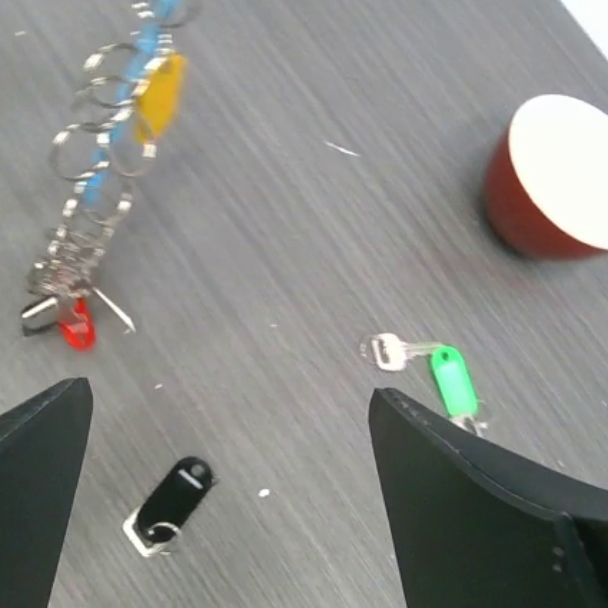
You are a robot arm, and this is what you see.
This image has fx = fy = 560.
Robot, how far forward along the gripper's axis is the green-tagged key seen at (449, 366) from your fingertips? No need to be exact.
~13 cm
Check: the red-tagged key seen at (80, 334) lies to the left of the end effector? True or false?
True
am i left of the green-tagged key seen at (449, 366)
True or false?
True
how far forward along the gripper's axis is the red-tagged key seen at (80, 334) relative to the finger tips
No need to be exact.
~11 cm
